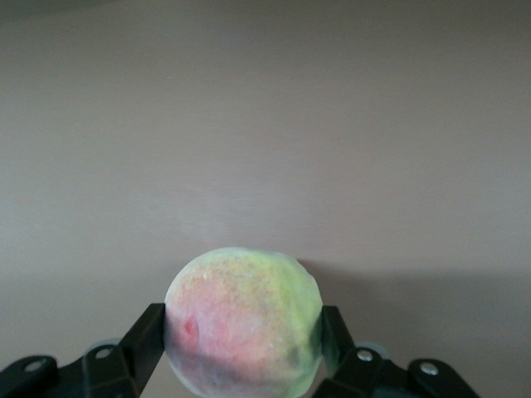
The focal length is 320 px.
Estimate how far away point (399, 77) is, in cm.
23.3
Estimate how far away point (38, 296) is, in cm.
25.2
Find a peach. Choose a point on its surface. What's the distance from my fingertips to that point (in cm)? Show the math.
Where the fingertips would meet: at (246, 317), depth ≈ 16.4 cm
Peach: at (242, 323), depth ≈ 13.3 cm
Ahead = object depth - fingertip depth = 13.3 - 16.4 = -3.1 cm
Right of the fingertips ≈ 0.0 cm
Down from the fingertips ≈ -0.8 cm
Distance = √(ahead² + right² + down²) = √((-3.1)² + 0.0² + (-0.8)²) = 3.2 cm
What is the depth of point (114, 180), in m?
0.26
